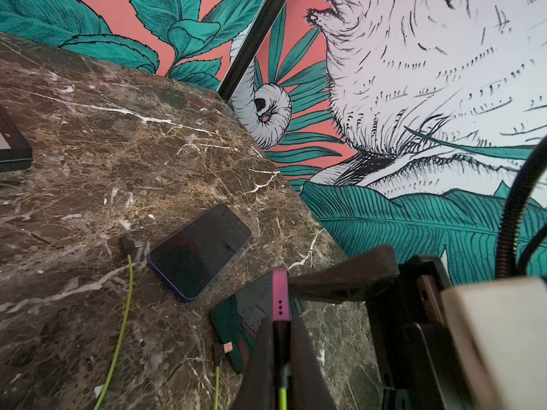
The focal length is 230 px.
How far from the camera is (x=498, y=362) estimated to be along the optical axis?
5.6cm

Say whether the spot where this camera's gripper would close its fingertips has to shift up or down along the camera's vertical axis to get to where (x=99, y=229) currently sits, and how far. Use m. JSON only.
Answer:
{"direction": "up", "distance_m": 0.024}

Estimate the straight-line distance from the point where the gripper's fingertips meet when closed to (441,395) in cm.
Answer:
8.0

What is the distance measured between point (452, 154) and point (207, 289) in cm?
51.5

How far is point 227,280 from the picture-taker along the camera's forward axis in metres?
0.307

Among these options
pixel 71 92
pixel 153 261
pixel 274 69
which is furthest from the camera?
pixel 274 69

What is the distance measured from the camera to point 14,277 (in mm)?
191

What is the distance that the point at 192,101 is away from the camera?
1.765 feet

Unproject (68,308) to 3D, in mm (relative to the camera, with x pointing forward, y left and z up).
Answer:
(199, 169, -80)

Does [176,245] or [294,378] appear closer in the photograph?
[294,378]

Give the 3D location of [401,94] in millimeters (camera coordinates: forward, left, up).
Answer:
(484, -279, 227)

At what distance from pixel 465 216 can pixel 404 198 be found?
11.6cm

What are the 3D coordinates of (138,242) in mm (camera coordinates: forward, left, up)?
(267, 151, -39)

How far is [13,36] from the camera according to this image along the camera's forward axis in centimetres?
33.3

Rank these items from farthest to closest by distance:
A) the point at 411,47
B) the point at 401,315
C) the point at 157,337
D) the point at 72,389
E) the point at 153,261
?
1. the point at 411,47
2. the point at 153,261
3. the point at 157,337
4. the point at 72,389
5. the point at 401,315

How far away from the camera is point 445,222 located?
1.583 feet

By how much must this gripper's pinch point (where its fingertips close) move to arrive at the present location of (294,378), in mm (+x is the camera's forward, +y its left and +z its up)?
(-30, -2, 2)

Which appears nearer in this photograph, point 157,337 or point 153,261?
point 157,337

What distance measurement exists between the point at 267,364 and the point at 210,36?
68.9cm

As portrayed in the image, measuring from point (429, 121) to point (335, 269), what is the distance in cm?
47.6

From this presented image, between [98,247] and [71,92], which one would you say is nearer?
[98,247]

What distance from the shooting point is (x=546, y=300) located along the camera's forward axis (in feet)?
0.182

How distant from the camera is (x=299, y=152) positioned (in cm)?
64.1

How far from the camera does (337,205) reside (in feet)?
1.998

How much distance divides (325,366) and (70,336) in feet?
0.931

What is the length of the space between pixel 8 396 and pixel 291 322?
202mm

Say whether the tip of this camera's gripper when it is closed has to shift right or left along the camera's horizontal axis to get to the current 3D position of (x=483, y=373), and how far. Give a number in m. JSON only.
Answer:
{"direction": "right", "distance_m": 0.050}
